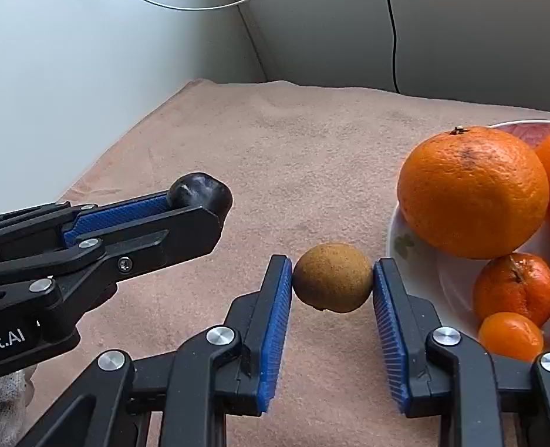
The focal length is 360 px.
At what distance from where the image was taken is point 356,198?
242 millimetres

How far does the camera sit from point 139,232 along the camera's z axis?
0.383 ft

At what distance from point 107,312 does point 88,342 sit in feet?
0.096

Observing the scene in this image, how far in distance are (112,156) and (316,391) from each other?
0.378 meters

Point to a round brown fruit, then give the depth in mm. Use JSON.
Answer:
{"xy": [333, 285], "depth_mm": 113}

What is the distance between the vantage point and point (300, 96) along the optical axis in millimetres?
356

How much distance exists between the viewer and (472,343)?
0.237ft

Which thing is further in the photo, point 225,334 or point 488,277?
point 488,277

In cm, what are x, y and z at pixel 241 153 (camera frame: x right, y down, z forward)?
(-3.1, -6.4, 32.8)

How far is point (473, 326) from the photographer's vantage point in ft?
0.473

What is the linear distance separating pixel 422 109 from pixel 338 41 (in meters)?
0.234

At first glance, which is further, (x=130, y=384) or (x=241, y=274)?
(x=241, y=274)

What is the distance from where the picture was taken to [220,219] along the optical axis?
141 mm

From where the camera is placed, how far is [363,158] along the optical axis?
0.266 meters

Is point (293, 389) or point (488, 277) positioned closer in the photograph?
point (488, 277)

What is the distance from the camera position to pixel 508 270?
132 millimetres

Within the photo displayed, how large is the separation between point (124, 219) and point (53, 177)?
32.0 centimetres

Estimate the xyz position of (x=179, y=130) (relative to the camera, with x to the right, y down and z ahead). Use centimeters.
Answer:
(-11.4, -10.6, 40.7)
